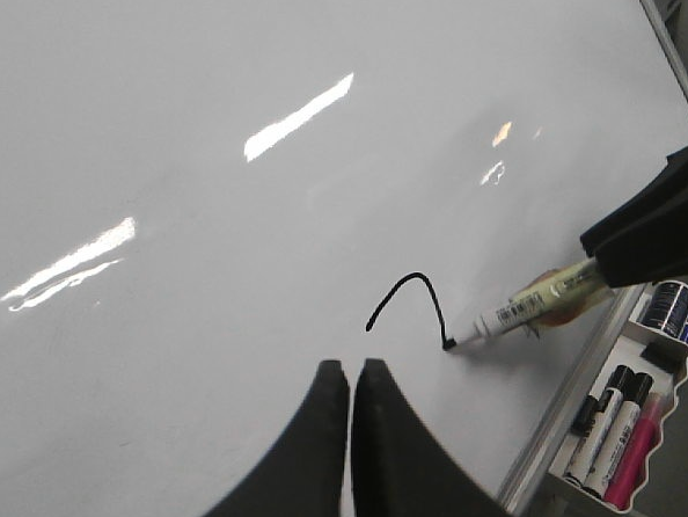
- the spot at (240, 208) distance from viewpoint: 24.1 cm
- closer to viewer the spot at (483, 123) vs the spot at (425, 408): the spot at (425, 408)
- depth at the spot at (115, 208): 21.2 cm
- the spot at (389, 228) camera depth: 28.8 cm
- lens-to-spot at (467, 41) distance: 33.7 cm
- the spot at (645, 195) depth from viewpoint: 28.9 cm
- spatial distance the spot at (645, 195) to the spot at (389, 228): 13.1 cm
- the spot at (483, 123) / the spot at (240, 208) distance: 17.1 cm
